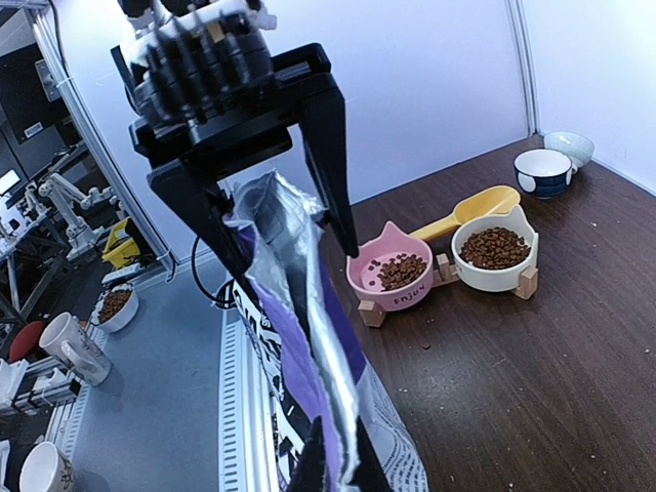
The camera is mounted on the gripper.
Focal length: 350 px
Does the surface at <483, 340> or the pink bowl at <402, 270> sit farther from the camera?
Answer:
the pink bowl at <402, 270>
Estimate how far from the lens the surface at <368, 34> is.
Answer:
63.7 centimetres
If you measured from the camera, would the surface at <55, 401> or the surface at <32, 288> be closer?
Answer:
the surface at <55, 401>
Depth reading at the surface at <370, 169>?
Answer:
79.4 centimetres
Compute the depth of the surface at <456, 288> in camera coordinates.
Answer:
48.3 centimetres
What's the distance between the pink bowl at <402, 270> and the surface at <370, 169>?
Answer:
35.9 centimetres
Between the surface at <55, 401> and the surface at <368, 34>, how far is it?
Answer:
104.8 centimetres
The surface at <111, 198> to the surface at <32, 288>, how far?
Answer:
309.5 centimetres
